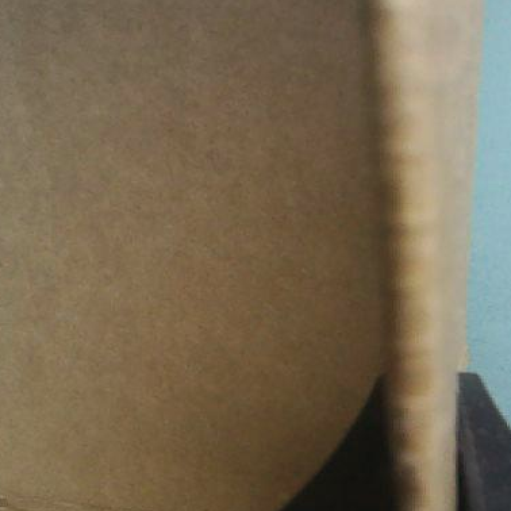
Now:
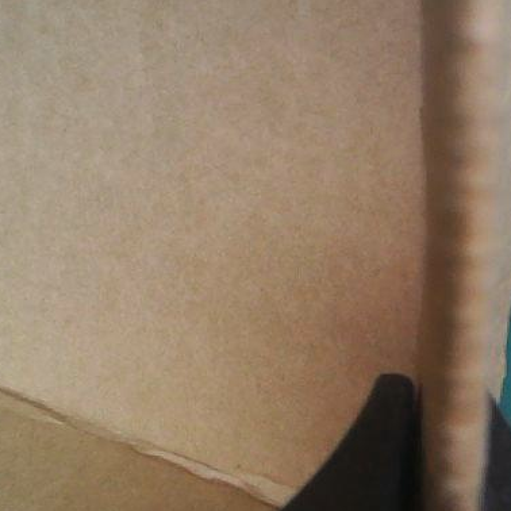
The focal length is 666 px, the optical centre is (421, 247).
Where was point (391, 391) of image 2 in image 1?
on the gripper
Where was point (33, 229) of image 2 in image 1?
out of view
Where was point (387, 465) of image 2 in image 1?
on the gripper
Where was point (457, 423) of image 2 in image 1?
on the gripper
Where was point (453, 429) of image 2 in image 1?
on the gripper
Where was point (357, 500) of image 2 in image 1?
on the gripper
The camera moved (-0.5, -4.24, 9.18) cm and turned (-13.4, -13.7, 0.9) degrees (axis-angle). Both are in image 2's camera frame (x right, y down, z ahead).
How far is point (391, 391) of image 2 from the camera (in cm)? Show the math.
Same point in image 1: it moves with the camera, so can't triangulate
Depth ≈ 10.8 cm
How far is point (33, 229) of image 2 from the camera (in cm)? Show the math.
Same point in image 1: out of view, so can't triangulate
Depth ≈ 18.8 cm
